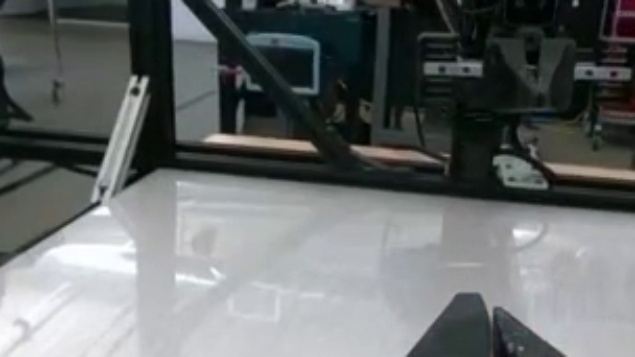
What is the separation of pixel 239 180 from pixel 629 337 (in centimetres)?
43.7

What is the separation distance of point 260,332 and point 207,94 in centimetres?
347.9

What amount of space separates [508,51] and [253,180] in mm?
324

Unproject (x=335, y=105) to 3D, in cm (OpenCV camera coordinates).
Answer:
(8.5, -31.1, 293.0)

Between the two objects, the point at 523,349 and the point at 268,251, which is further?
the point at 268,251

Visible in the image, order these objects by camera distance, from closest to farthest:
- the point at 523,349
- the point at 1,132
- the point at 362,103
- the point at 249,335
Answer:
1. the point at 523,349
2. the point at 249,335
3. the point at 1,132
4. the point at 362,103

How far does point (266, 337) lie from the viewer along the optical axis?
449 millimetres

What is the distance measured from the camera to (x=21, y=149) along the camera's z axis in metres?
0.823

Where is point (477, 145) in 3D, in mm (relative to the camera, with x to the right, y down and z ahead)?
(174, -36, 719)

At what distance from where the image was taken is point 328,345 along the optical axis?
440 millimetres

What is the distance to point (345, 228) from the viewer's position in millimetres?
625

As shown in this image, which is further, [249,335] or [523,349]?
[249,335]

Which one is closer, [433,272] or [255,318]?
[255,318]

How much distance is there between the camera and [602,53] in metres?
0.550

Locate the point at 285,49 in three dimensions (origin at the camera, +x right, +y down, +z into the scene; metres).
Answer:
(-0.113, -0.490, 2.633)

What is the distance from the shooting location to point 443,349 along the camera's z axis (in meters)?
0.081

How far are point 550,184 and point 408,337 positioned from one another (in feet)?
1.138

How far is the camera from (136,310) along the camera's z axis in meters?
0.479

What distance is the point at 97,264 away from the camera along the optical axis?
548mm

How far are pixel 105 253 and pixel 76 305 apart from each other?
86mm

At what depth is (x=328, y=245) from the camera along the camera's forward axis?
593mm

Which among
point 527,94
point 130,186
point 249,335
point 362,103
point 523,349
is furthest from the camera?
point 362,103

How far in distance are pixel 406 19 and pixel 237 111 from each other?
0.796 meters
